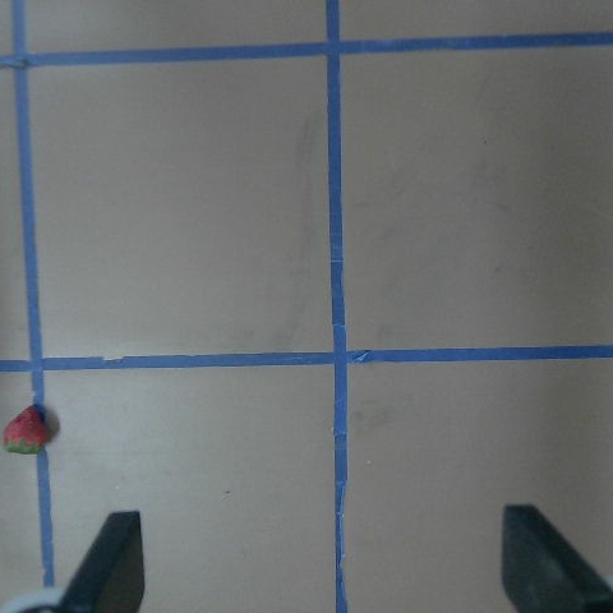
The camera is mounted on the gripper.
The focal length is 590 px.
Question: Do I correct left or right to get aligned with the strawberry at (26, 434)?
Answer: Left

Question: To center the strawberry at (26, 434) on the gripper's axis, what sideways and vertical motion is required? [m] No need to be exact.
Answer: Left: 0.20 metres / down: 0.07 metres

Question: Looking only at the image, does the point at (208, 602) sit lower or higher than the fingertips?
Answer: Lower

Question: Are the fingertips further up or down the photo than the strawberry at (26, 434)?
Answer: Down

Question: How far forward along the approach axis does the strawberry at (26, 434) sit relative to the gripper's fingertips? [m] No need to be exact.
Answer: Approx. 0.28 metres

